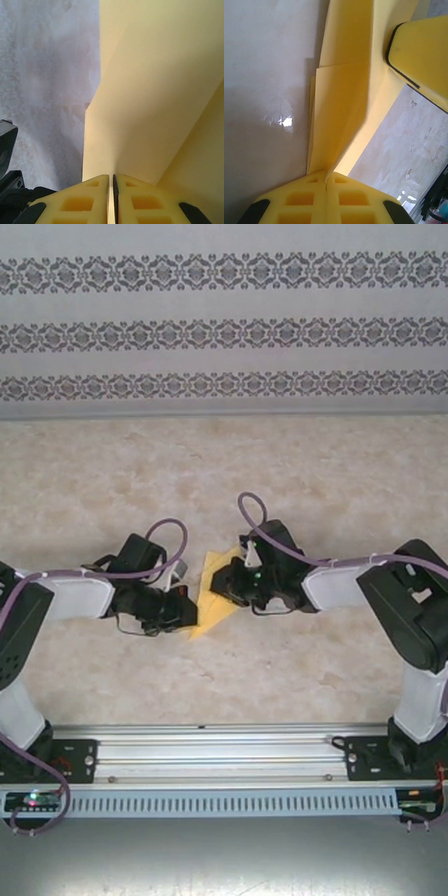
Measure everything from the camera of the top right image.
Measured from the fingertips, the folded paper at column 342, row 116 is 0.039 metres away.
